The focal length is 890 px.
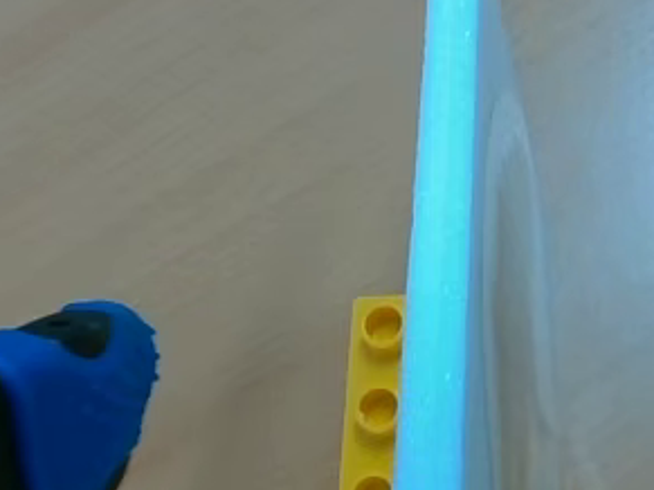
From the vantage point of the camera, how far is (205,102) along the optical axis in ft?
0.72

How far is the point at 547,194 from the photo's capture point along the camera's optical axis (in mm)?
184

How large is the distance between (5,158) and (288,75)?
77mm

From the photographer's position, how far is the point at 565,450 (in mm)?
161

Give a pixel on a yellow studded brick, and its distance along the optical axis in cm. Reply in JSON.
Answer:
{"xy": [371, 475], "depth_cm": 15.9}

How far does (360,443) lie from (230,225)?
0.210 feet

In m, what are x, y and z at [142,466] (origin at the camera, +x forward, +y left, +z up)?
(0.182, 0.038, -0.046)

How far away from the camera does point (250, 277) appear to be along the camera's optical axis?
19.5 centimetres

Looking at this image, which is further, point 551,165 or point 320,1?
point 320,1

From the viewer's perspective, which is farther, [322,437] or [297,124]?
[297,124]

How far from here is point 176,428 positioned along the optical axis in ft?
0.61

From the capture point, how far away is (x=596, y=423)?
0.16 meters

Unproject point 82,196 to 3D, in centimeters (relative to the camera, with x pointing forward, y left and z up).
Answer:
(21.9, 5.9, 1.1)

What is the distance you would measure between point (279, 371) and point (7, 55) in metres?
0.13

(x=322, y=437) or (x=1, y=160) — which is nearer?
(x=322, y=437)

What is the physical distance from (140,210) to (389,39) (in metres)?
0.07

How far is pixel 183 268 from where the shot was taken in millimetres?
201

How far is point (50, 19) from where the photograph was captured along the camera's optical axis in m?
0.25
